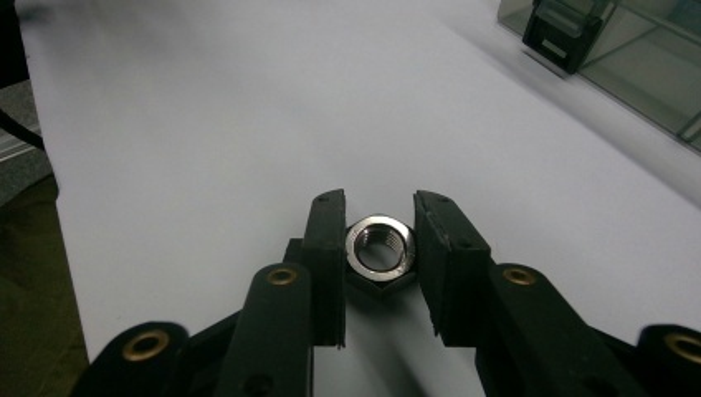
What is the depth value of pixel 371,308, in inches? I'd say 4.0 inches.
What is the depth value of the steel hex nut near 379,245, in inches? I'd say 4.0 inches.
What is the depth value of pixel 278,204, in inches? I'd say 4.9 inches.
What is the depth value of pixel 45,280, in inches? I'd say 7.6 inches.
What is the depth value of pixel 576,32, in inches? I'd say 5.3 inches.
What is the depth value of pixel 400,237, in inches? I'd say 3.7 inches.
